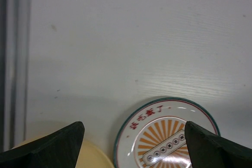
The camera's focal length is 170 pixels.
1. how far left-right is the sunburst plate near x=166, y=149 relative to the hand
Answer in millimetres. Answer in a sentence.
To be in line with the sunburst plate near x=166, y=149, the fingertips should slide 56 mm to the right.
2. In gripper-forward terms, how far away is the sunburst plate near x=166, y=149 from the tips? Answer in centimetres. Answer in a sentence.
For the fingertips to be even with the sunburst plate near x=166, y=149, the arm must advance 5.4 cm.
